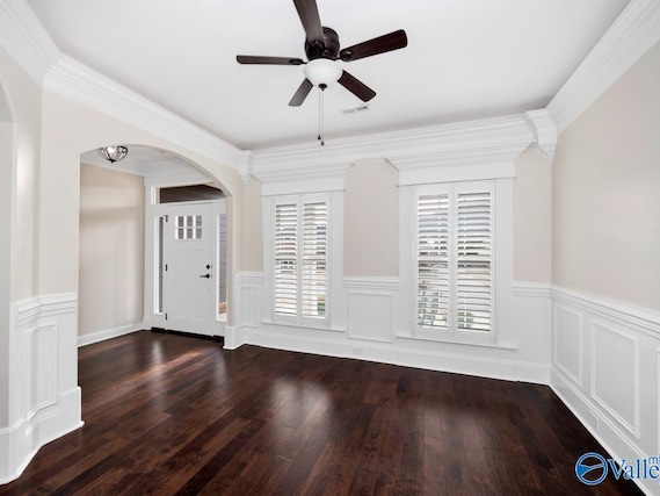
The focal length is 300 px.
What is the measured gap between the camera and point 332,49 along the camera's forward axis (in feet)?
5.76

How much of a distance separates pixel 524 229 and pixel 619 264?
48.4 inches

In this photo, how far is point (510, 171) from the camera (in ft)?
10.5

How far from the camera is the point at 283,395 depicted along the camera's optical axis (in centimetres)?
281

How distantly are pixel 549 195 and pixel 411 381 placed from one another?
237 centimetres

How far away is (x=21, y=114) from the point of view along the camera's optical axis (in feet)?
6.08

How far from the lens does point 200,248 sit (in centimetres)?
466

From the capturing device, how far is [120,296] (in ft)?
15.1

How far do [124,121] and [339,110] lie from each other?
1960 mm

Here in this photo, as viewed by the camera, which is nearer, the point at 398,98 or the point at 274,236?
the point at 398,98

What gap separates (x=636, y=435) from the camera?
183 centimetres

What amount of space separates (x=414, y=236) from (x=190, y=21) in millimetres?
2791

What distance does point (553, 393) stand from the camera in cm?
291

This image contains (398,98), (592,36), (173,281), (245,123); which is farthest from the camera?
(173,281)

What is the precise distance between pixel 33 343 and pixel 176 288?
9.22ft

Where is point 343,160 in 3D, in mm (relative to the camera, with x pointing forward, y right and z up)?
(3798, 172, 1096)

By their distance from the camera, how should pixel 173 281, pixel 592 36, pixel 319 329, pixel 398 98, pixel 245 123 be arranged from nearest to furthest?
pixel 592 36
pixel 398 98
pixel 245 123
pixel 319 329
pixel 173 281

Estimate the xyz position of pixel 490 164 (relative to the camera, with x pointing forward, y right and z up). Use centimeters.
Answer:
(326, 171, 90)

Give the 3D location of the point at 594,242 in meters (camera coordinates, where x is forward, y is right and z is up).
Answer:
(2.30, 1.99, 0.04)

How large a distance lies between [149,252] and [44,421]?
3.22 meters

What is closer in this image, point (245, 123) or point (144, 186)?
point (245, 123)

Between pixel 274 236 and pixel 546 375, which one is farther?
pixel 274 236

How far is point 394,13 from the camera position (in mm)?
1758
